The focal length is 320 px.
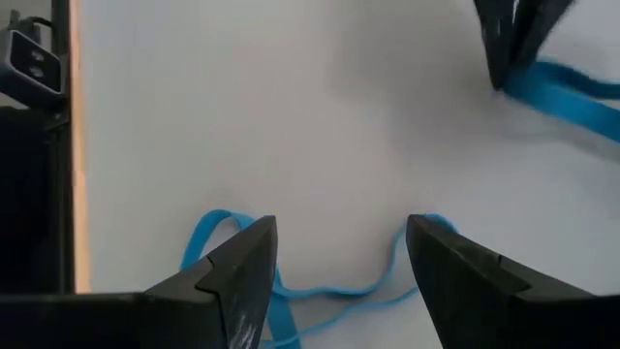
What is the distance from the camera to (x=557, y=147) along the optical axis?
0.20 meters

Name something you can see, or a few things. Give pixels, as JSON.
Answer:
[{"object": "blue band", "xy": [320, 289]}]

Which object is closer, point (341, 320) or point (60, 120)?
point (341, 320)

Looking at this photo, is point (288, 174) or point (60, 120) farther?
point (60, 120)

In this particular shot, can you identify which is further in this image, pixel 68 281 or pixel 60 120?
pixel 60 120

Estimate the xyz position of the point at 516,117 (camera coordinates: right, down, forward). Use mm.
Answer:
(136, -39, 212)

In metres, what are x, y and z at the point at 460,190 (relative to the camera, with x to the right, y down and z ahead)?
(0.093, 0.010, 0.202)

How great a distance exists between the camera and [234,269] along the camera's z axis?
0.07 metres

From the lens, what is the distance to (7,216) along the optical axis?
251 mm

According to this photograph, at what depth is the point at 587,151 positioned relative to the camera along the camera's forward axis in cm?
19.7

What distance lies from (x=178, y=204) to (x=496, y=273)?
215 mm

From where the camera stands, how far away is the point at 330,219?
210 millimetres

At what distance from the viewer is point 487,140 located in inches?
8.27

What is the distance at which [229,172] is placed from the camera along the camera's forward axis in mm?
234

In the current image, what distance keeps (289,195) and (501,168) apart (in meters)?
0.14

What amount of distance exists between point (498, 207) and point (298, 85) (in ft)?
0.54

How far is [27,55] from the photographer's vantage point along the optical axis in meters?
0.25

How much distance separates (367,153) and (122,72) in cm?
23.4
